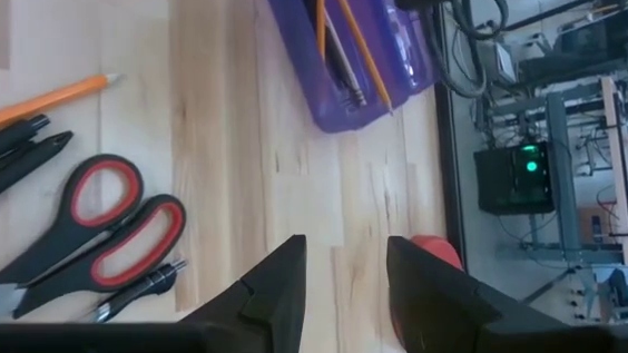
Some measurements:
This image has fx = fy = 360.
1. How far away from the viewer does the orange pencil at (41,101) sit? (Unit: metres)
Roughly 0.200 metres
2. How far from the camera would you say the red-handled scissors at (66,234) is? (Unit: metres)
Roughly 0.195 metres
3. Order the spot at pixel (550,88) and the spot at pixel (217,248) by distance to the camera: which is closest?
The spot at pixel (217,248)
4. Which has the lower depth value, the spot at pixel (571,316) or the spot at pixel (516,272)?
The spot at pixel (516,272)
